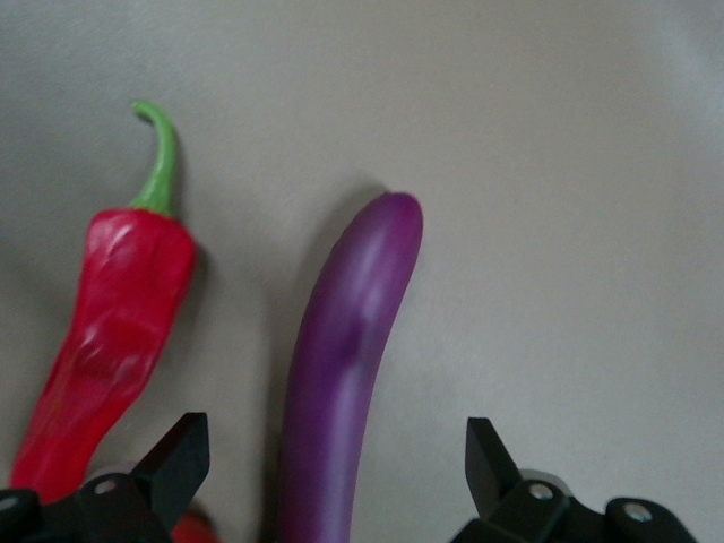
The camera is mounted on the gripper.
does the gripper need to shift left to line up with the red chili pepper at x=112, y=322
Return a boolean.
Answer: true
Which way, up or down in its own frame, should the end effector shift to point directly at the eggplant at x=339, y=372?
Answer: up
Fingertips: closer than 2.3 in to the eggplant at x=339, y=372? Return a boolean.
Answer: true
